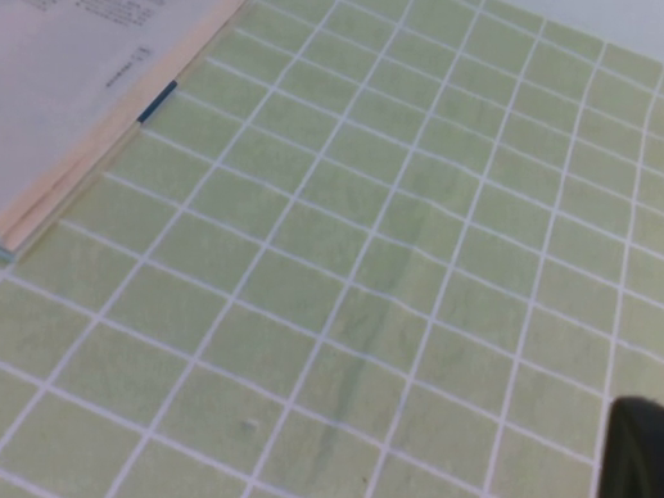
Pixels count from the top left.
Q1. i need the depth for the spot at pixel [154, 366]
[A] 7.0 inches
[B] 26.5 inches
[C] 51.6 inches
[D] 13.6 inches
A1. D

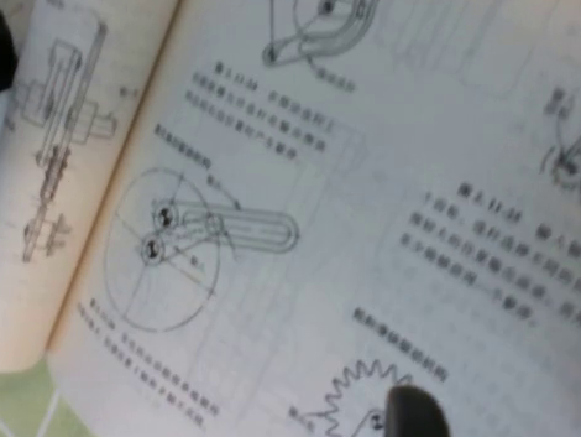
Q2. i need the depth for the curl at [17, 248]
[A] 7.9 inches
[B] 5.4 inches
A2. A

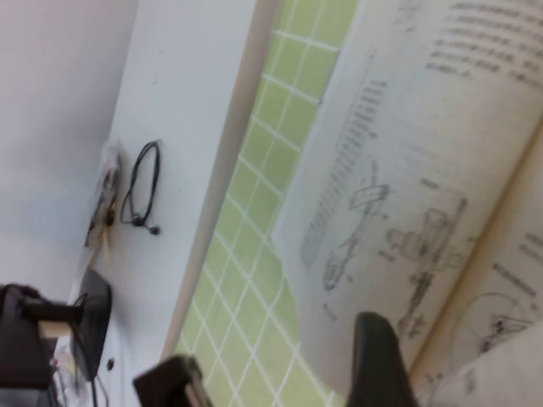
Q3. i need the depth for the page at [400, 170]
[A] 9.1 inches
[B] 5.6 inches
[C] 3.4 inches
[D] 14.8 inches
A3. A

